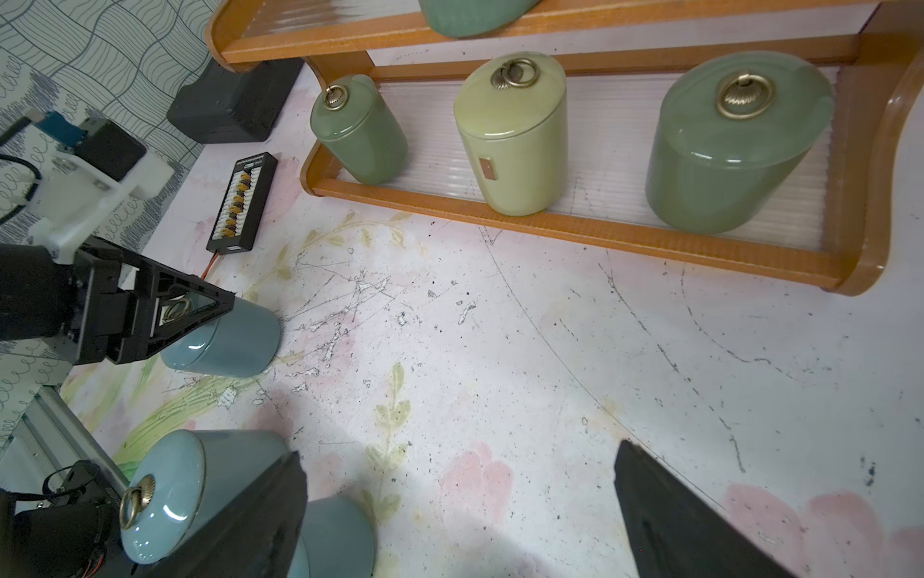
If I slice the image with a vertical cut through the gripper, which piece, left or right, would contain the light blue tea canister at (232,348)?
Left.
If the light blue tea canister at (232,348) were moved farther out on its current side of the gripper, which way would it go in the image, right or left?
Left.
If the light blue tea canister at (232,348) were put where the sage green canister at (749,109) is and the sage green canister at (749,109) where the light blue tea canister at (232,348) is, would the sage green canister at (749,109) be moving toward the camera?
No.
